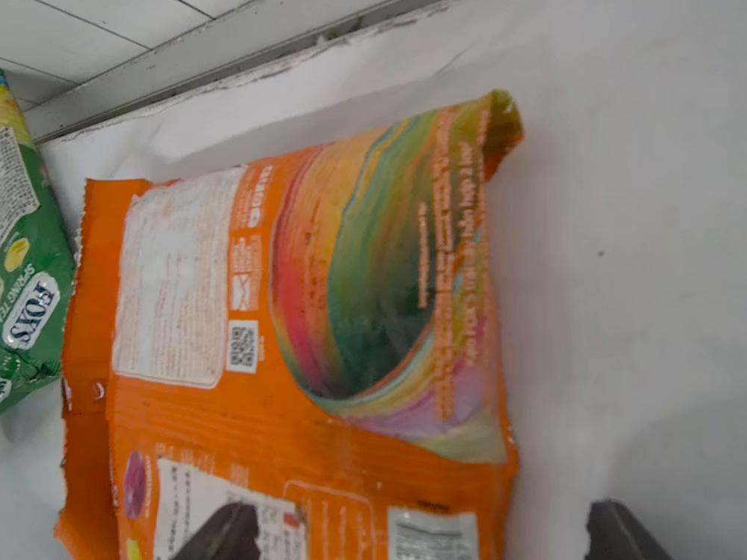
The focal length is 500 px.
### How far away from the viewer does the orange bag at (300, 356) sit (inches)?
4.5 inches

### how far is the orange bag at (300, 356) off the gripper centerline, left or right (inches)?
Left: 1.1 inches

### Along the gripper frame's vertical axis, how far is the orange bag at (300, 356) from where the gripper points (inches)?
Up: 0.6 inches

